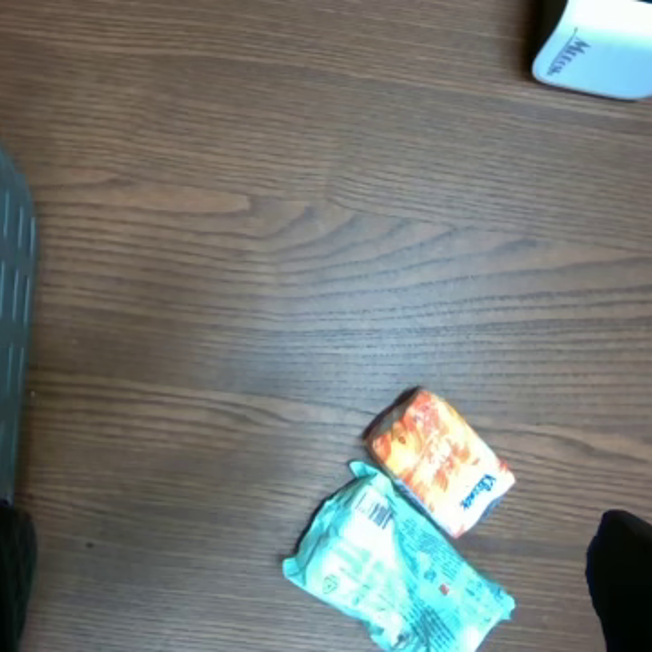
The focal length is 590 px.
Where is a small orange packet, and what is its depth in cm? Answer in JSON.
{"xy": [426, 446], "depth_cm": 33.8}
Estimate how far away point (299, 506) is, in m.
0.36
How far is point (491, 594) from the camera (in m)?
0.34
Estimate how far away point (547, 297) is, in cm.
38.1
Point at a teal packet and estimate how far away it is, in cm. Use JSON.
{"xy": [379, 564], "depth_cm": 33.6}
